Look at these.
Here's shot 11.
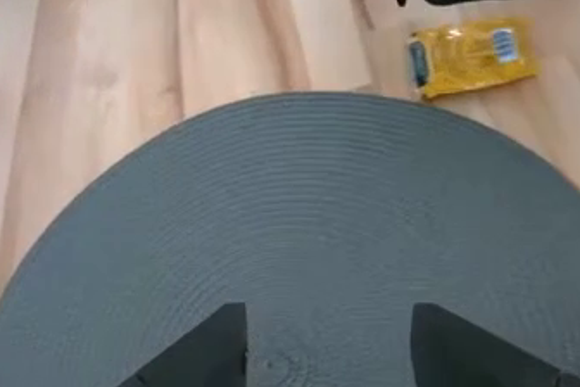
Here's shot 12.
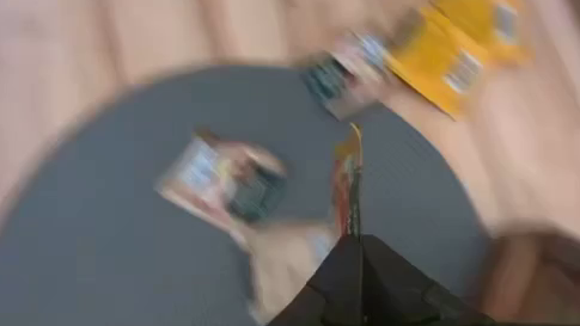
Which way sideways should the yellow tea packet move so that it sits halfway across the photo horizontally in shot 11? Left
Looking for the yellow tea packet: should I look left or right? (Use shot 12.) Right
